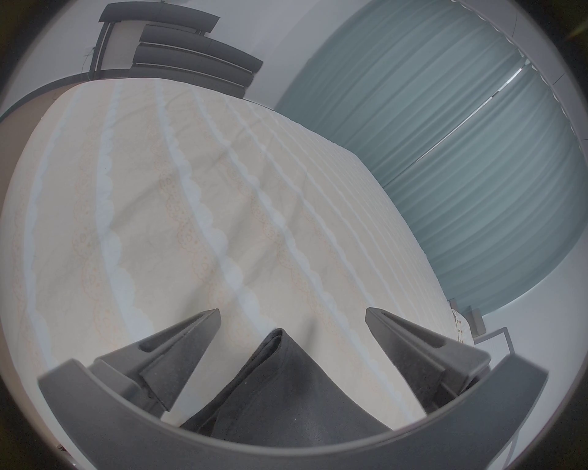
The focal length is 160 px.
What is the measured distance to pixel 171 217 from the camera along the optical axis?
0.346 ft

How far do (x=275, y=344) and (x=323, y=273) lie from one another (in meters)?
0.099

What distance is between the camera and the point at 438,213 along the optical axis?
1.034m

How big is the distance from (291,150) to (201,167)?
22.4 cm

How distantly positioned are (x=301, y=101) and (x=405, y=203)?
60.99 inches

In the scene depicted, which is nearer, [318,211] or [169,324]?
[169,324]

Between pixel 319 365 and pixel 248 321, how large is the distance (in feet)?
0.260

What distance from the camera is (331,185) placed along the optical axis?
348mm

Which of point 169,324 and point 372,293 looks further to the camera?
point 372,293

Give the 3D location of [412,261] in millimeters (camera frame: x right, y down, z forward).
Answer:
(466, 104, 525)

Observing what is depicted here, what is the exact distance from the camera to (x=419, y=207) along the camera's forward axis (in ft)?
3.687

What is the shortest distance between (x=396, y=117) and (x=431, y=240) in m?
1.110

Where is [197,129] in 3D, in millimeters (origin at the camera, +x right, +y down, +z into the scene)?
(-130, -143, 171)

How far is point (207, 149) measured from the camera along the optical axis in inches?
6.48

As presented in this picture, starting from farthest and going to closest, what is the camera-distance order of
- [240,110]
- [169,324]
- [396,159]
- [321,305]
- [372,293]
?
[396,159] > [240,110] > [372,293] > [321,305] > [169,324]

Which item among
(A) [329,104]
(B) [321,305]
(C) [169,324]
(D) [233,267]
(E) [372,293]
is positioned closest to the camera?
(C) [169,324]

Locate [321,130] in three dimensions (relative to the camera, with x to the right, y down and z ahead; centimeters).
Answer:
(29.3, -109.1, 145.4)

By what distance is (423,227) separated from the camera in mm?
1141

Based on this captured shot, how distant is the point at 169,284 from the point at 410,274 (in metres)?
0.565

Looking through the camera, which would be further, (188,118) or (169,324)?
(188,118)

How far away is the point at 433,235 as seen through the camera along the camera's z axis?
3.607 feet

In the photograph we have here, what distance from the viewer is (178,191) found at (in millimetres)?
119

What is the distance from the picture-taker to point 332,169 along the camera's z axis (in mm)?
429
